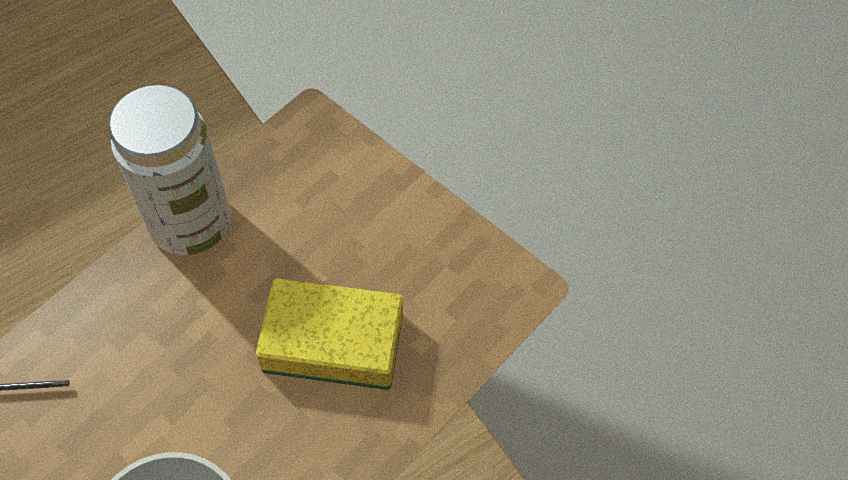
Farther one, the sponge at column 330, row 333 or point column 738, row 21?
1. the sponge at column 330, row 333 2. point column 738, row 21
2. point column 738, row 21
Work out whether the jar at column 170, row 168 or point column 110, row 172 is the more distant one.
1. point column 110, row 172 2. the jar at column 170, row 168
1. point column 110, row 172
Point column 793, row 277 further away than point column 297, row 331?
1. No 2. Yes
2. Yes
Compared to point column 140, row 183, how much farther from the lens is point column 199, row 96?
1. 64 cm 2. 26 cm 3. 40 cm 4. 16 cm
4. 16 cm
